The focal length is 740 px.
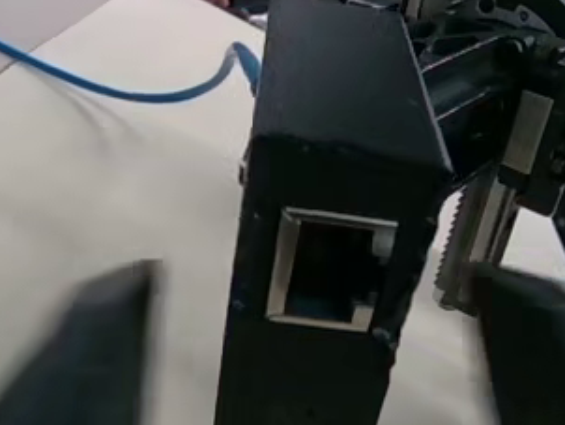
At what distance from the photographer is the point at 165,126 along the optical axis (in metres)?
0.433

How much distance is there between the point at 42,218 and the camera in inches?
12.25

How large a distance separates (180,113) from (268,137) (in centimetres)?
38.3

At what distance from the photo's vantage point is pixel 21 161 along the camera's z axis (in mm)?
340

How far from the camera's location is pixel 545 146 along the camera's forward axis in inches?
6.48

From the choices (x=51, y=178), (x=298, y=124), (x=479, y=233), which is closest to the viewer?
(x=298, y=124)

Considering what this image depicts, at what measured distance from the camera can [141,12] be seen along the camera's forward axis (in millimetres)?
584

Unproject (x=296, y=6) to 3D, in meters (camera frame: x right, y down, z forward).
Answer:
(0.002, -0.034, 0.126)

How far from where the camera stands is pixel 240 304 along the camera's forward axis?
9.0 centimetres

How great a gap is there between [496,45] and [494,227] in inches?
1.69

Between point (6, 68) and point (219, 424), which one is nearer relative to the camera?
point (219, 424)

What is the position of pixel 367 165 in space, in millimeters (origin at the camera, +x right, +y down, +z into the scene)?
(9, -5, 83)

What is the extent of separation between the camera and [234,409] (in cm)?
9.6

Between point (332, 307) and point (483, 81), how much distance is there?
0.286 feet

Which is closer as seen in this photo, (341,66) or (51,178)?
(341,66)

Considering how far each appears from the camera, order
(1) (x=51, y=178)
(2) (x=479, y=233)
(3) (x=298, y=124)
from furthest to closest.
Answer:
(1) (x=51, y=178) > (2) (x=479, y=233) > (3) (x=298, y=124)

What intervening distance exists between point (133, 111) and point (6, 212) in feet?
0.474

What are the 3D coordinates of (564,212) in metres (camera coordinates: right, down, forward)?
(0.064, 0.000, 0.171)

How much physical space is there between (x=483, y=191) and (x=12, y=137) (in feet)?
0.832

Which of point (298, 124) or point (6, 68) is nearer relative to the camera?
point (298, 124)

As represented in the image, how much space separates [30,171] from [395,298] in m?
0.279

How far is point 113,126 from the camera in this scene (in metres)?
0.406

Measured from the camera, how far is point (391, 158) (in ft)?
0.272
